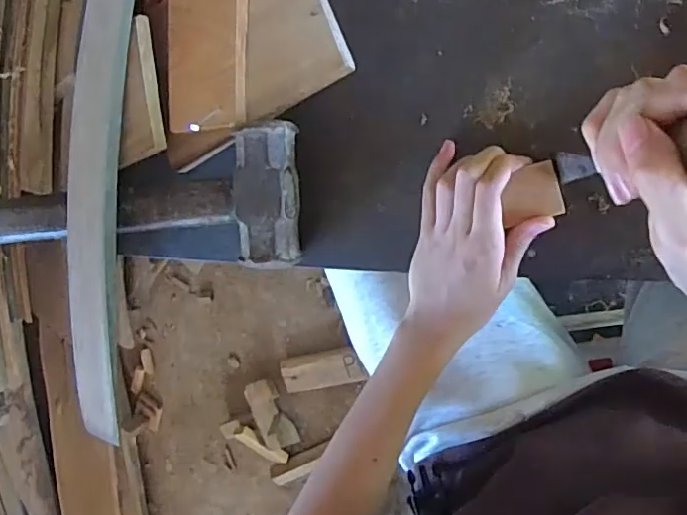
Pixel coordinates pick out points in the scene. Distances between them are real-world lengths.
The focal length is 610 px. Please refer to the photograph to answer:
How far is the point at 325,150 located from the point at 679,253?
319 millimetres

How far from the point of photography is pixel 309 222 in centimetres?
48.6

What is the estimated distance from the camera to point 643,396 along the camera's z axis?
0.406m

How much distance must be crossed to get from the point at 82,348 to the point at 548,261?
55.6 cm

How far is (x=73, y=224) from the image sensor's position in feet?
1.584

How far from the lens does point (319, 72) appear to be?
450 millimetres

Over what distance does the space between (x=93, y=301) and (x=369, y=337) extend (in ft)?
0.777

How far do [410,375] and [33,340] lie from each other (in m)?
1.434

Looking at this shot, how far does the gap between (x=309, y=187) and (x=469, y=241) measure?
5.70 inches

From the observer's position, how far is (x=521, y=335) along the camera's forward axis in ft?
1.587

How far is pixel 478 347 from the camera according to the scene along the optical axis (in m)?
0.471

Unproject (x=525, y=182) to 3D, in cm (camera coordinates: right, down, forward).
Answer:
(12.1, -5.1, 39.1)

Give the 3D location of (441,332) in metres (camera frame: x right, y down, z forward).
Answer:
(0.068, 0.053, 0.424)

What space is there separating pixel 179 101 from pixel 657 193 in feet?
1.258

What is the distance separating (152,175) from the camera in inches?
18.77

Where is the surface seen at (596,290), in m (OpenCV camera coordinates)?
(0.317, 0.044, 0.717)

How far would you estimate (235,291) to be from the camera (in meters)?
1.362

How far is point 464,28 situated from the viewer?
16.65 inches
